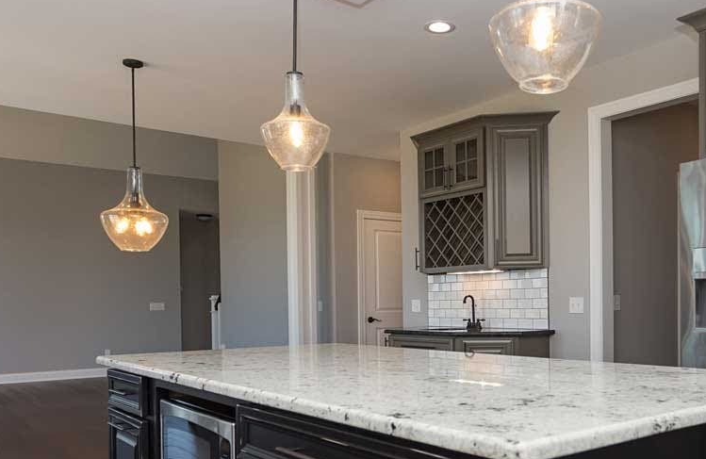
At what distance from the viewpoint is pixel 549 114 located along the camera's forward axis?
467cm

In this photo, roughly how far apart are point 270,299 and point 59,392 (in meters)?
3.14

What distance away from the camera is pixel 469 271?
513cm

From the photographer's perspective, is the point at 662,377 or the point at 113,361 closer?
the point at 662,377

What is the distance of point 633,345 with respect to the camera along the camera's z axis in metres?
4.40

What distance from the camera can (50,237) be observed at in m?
10.1

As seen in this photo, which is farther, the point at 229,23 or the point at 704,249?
the point at 229,23

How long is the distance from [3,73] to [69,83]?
38 cm

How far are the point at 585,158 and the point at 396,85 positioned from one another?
1384 mm

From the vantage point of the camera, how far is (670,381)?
1564 mm

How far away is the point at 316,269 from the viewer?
6.61 meters

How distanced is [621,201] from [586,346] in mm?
1003

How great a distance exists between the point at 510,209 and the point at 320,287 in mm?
2503

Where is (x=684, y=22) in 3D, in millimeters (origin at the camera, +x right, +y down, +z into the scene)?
(1671, -1033, 3366)

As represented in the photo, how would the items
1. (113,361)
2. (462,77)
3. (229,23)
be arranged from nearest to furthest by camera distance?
(113,361) → (229,23) → (462,77)

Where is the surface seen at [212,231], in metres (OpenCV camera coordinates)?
(-2.42, 0.09, 12.48)

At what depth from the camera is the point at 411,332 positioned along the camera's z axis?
5.13 m

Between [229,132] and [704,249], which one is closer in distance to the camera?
[704,249]

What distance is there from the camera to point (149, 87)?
506cm

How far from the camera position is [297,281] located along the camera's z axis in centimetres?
659

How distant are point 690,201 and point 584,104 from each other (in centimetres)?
157

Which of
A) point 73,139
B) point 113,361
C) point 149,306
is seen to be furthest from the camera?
point 149,306

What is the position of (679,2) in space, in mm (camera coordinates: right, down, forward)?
(1634, -1124, 3362)
